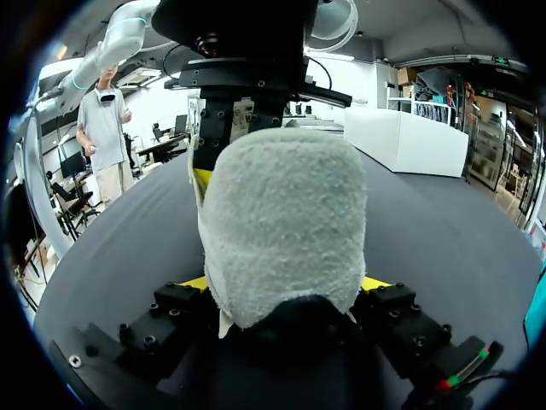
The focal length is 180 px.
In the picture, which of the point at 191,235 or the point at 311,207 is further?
the point at 191,235

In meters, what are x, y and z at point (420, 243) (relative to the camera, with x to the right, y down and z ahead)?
(0.152, 0.038, 0.159)

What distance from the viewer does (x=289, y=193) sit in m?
0.058

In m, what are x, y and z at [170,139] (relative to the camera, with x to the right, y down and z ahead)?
(-1.248, -0.761, 1.533)

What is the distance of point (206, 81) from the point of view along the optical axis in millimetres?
93

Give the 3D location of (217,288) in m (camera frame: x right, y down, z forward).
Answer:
(-0.030, 0.034, 0.069)

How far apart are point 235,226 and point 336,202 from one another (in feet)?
0.121

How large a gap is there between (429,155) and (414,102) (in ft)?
12.697

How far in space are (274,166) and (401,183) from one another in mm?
338

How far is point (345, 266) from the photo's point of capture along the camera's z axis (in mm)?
64

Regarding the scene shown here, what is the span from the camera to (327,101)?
104mm

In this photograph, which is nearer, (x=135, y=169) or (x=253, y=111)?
(x=253, y=111)

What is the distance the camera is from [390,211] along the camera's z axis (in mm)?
218

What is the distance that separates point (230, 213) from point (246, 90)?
0.090 meters

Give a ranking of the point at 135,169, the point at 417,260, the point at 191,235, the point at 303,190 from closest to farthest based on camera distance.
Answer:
the point at 303,190 < the point at 417,260 < the point at 191,235 < the point at 135,169

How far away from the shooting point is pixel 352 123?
53.2 cm

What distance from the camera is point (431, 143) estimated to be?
11.83 inches

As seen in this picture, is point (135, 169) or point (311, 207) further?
point (135, 169)

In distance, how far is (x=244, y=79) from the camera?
92 millimetres

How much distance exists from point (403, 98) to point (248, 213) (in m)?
4.780

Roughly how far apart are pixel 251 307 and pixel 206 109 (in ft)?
0.417

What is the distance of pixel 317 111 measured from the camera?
3.489m

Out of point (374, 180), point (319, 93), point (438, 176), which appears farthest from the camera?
point (438, 176)
